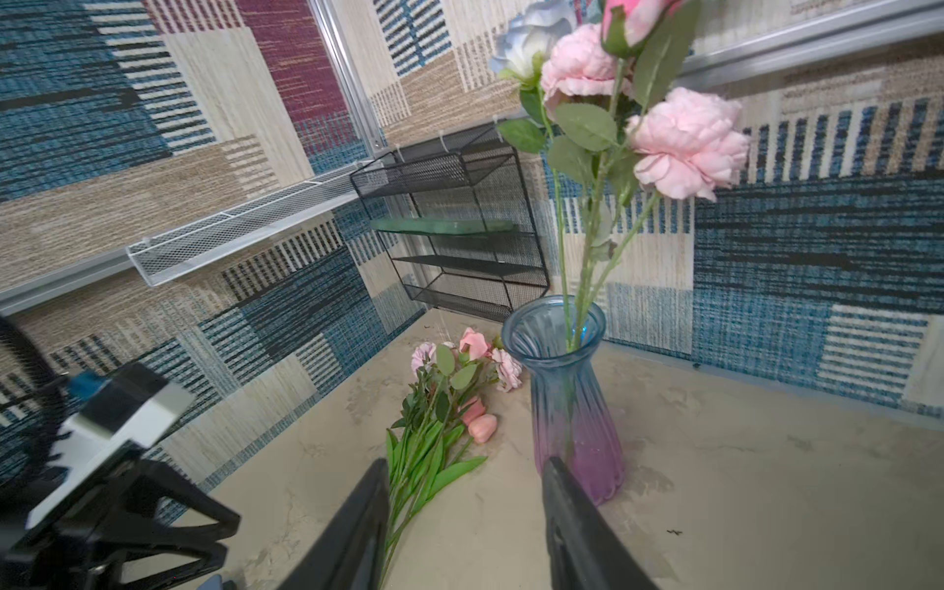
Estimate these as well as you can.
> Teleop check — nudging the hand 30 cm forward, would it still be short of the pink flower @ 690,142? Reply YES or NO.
NO.
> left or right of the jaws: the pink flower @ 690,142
Right.
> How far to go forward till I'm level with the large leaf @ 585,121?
21.1 cm.
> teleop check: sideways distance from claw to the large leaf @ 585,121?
8.6 cm to the right.
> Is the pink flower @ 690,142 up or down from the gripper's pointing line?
Up.
